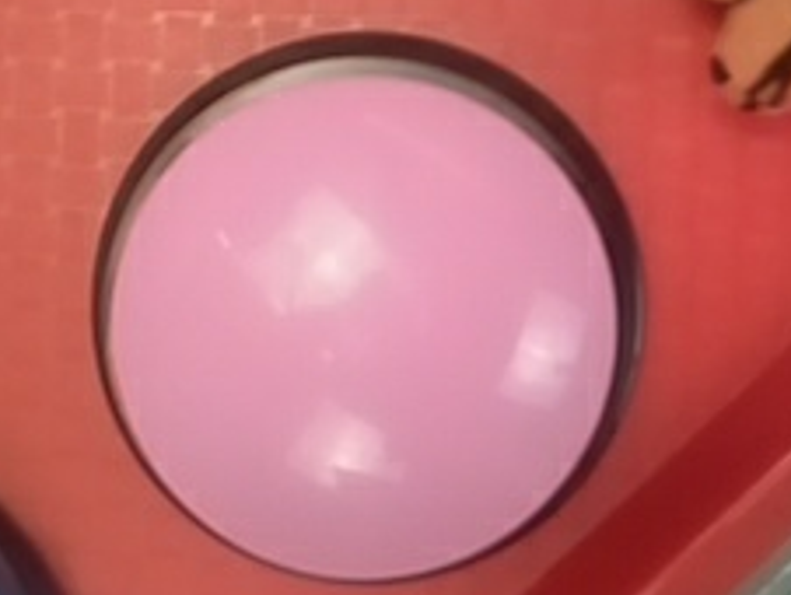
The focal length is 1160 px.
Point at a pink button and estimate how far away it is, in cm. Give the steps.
Pixel: (362, 309)
Edges: (367, 36), (367, 582)
Size in pixels = 582 - 36 = 546 px
Physical size ≈ 7.9 cm
Depth = focal length · physical size / size in pixels = 1160 · 7.9 / 546 = 16.8 cm
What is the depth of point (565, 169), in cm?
16.6
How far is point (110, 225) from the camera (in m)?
0.174
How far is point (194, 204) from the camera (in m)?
0.161
